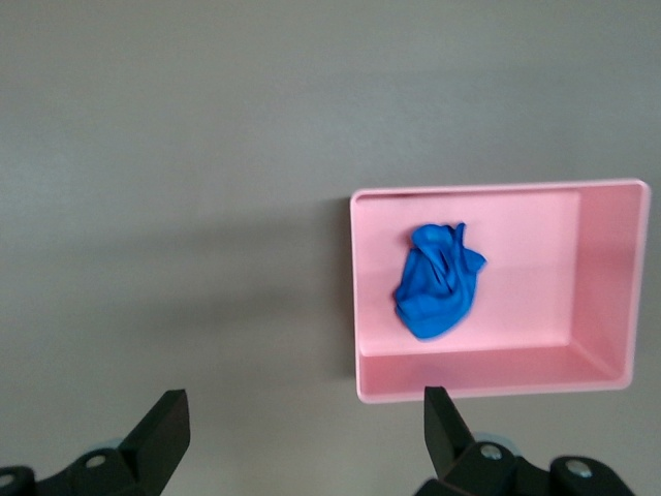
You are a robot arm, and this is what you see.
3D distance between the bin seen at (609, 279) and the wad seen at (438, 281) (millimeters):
209
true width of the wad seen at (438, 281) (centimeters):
9.6
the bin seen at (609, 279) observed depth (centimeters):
48.5
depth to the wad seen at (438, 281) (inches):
19.4
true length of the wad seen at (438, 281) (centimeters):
15.1
